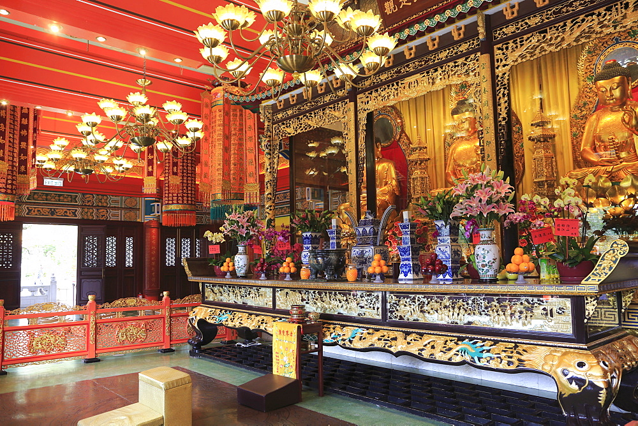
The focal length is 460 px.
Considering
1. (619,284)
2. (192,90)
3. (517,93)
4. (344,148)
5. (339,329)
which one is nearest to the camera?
(619,284)

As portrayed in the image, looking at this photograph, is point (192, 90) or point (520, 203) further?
point (192, 90)

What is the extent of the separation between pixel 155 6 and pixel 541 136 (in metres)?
4.37

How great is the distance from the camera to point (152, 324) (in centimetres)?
589

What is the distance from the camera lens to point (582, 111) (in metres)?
4.23

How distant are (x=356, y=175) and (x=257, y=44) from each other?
227 centimetres

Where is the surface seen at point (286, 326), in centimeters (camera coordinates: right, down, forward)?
(-27, 93, 376)

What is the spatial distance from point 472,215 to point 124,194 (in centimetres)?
1062

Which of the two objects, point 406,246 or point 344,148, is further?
point 344,148

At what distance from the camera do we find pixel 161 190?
10953 mm

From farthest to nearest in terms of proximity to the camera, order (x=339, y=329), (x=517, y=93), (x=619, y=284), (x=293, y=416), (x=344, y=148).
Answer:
1. (x=344, y=148)
2. (x=517, y=93)
3. (x=339, y=329)
4. (x=293, y=416)
5. (x=619, y=284)

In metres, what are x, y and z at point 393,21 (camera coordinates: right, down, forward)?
(0.75, -1.93, 4.60)

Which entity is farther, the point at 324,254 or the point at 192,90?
the point at 192,90

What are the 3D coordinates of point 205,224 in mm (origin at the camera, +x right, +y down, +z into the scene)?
(-3283, 322, 13188)

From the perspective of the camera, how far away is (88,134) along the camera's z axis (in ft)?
20.0

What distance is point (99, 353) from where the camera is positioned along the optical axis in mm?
5465

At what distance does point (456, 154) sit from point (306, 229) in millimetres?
1946

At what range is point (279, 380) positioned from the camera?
3.51 m

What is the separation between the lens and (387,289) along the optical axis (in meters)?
3.42

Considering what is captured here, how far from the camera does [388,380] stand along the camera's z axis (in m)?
3.90

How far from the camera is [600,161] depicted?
4047 millimetres

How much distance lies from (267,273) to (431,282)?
2324 millimetres

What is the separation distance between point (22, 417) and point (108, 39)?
4.27 meters
